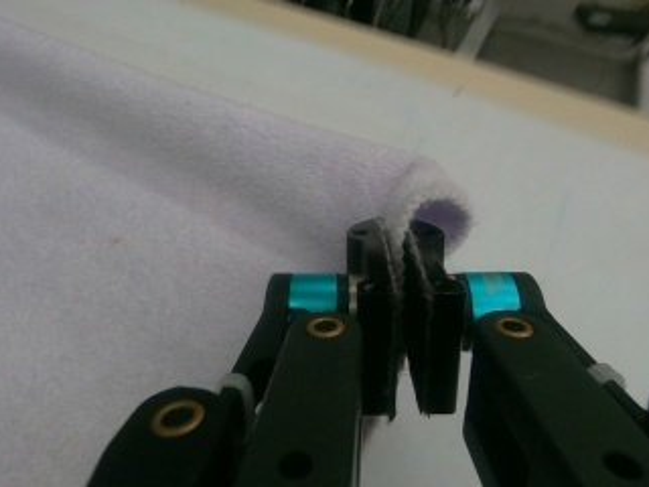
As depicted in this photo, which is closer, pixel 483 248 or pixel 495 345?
pixel 495 345

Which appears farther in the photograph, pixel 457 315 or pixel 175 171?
pixel 175 171

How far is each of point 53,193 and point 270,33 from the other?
0.163 metres

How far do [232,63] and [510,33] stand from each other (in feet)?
5.726

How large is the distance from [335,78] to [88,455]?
20.6 centimetres

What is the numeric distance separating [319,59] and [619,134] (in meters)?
0.172

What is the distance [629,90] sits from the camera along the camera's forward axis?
4.669 ft

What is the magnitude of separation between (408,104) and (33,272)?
0.184 metres

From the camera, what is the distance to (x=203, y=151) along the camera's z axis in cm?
17.2

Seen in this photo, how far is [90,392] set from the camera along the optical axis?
13.5 cm

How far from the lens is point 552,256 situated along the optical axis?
0.169 metres

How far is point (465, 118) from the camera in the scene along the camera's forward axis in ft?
0.737

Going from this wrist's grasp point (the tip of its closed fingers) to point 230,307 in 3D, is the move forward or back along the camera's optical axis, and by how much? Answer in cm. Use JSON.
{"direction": "forward", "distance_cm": 4.2}

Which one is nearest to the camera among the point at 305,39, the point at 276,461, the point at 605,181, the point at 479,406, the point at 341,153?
the point at 276,461

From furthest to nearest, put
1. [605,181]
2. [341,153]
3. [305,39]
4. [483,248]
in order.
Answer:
[305,39] → [605,181] → [483,248] → [341,153]

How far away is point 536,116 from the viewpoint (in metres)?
0.229

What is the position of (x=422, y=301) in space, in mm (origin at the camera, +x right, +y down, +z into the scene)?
(18, 10, 78)

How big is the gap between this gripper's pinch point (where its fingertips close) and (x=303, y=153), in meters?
0.057

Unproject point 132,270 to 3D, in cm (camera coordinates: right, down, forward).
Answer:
(-6.9, 1.0, 16.3)

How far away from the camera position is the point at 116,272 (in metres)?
0.162

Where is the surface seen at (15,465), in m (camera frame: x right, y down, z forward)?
(-0.083, 0.060, 0.123)

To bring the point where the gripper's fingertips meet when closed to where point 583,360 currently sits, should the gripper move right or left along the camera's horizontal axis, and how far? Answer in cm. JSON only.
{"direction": "right", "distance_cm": 2.5}

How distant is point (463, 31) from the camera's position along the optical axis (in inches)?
63.50

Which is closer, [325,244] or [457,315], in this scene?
[457,315]

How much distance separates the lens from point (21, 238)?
17.1cm

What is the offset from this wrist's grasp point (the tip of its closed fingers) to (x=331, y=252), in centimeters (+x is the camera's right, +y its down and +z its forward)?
(-1.2, -0.3, 4.2)

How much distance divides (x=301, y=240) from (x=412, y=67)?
153 millimetres
